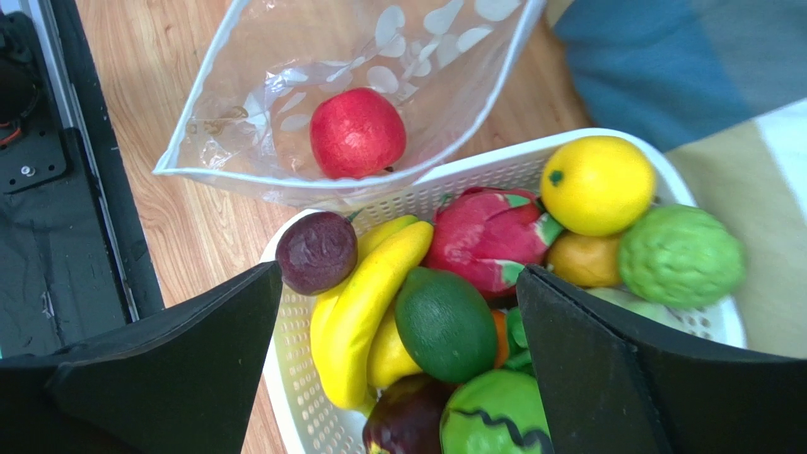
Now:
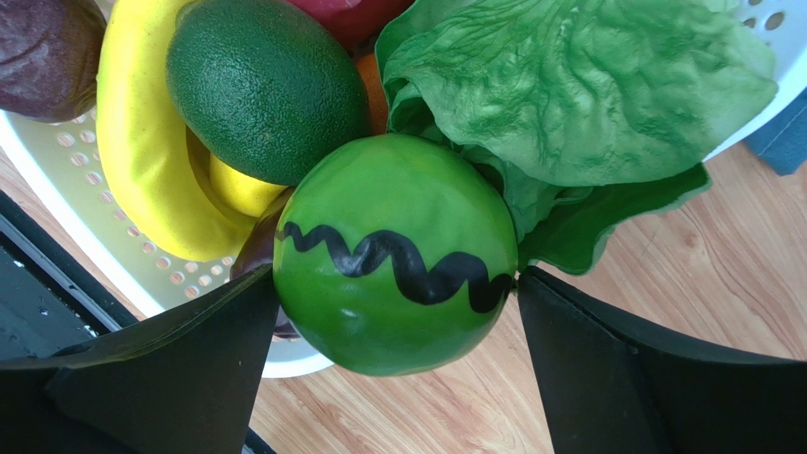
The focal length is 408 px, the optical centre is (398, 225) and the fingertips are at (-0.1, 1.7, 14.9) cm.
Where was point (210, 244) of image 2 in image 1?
[356, 399]
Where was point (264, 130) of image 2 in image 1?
[452, 348]
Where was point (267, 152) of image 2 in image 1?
[452, 361]
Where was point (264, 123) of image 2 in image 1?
[452, 344]
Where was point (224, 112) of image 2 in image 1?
[431, 333]
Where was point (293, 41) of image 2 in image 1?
[471, 305]
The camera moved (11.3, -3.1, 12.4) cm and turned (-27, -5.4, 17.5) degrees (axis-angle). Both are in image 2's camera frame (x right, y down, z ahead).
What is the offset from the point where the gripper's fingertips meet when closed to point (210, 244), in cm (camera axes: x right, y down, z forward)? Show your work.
Match in image 1: (356, 399)
Lens distortion: small
With the camera's turn undone = (356, 399) rotated by (27, 5.4, -17.5) degrees = (418, 198)
Disparity in x = 418 - 210 = 208 px
Pixels from centre = 418 - 398 = 20 px
Depth = (focal length × move right - pixels from centre × move ahead) / disparity = (408 × 11.3 - 20 × 12.4) / 208 = (4610.4 - 248) / 208 = 4362.4 / 208 = 21.0 cm
Right of the camera = (x - centre x) × depth / focal length = (210 - 398) × 21.0 / 408 = -9.7 cm
Down from the camera = (y - centre y) × depth / focal length = (244 - 225) × 21.0 / 408 = 1.0 cm
Offset = (right, down, depth) - fingertips = (-9.7, 1.0, 21.0) - (-0.1, 1.7, 14.9) = (-9.6, -0.7, 6.1) cm
Would closing now pinch that exact spot? no
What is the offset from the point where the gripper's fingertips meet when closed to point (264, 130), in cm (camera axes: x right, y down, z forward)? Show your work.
Match in image 1: (452, 348)
Lens distortion: small
With the camera's turn undone = (452, 348) rotated by (27, 5.4, -17.5) degrees = (496, 127)
Disparity in x = 496 - 264 = 232 px
Pixels from centre = 496 - 398 = 98 px
Depth = (focal length × move right - pixels from centre × move ahead) / disparity = (408 × 11.3 - 98 × 12.4) / 232 = (4610.4 - 1215.2) / 232 = 3395.2 / 232 = 14.6 cm
Right of the camera = (x - centre x) × depth / focal length = (264 - 398) × 14.6 / 408 = -4.8 cm
Down from the camera = (y - centre y) × depth / focal length = (130 - 225) × 14.6 / 408 = -3.4 cm
Offset = (right, down, depth) - fingertips = (-4.8, -3.4, 14.6) - (-0.1, 1.7, 14.9) = (-4.7, -5.1, -0.3) cm
Would closing now pinch that exact spot? no
